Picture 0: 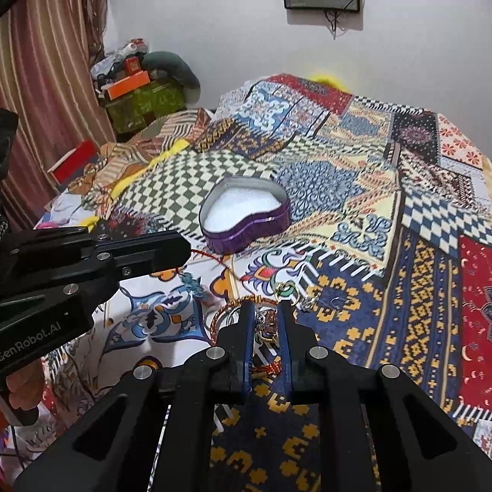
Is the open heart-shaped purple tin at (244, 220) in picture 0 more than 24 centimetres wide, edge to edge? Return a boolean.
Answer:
false
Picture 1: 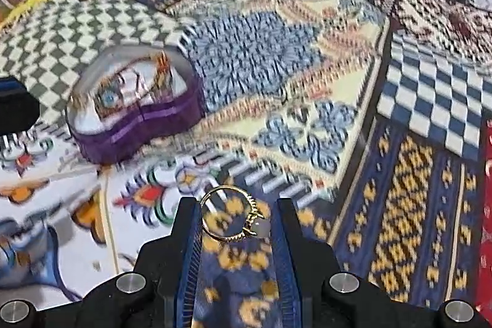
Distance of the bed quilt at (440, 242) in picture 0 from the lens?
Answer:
20 centimetres
